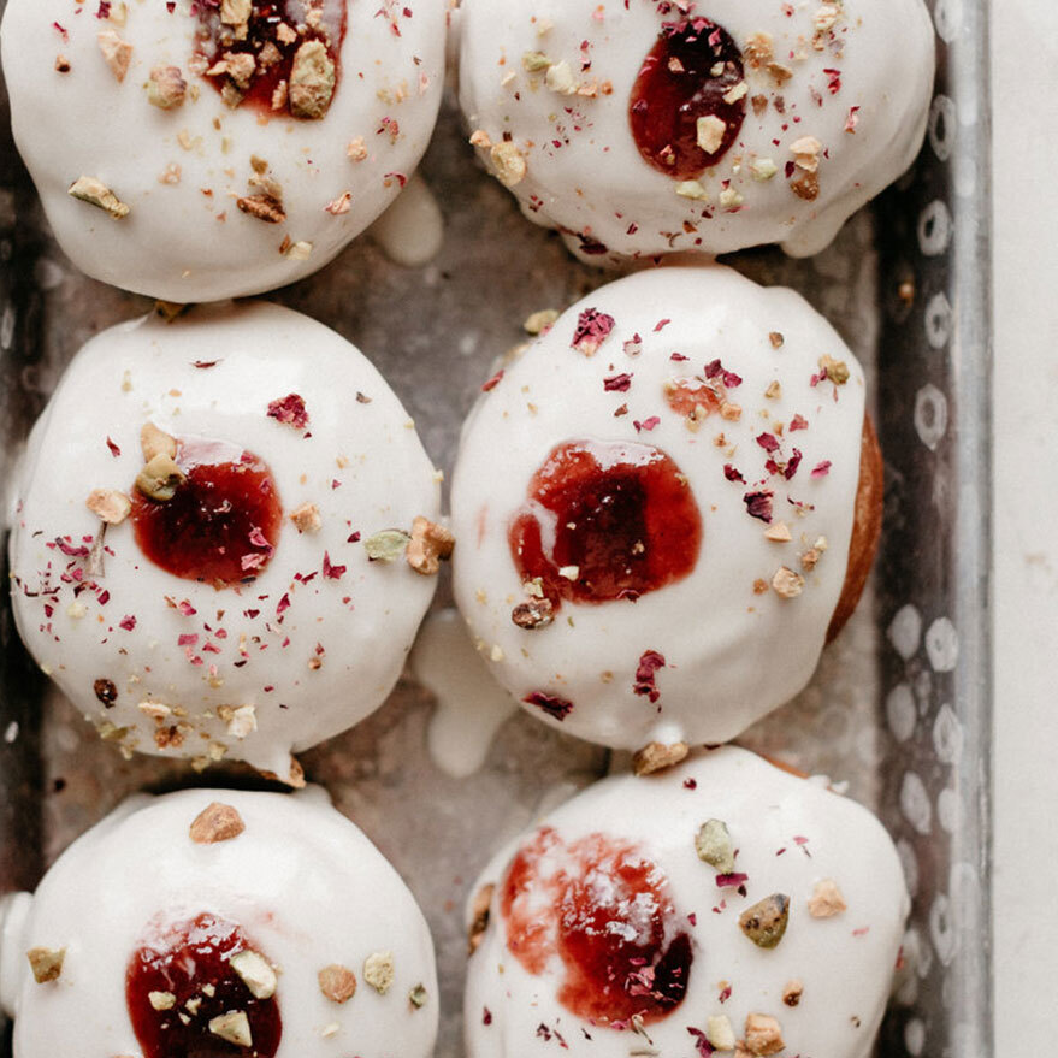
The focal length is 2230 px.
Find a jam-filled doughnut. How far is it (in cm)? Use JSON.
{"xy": [668, 508], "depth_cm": 38.0}
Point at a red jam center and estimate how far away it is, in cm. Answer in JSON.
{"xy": [597, 927], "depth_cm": 38.4}
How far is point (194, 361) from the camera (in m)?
0.394
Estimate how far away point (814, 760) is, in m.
0.419
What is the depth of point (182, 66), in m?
0.376
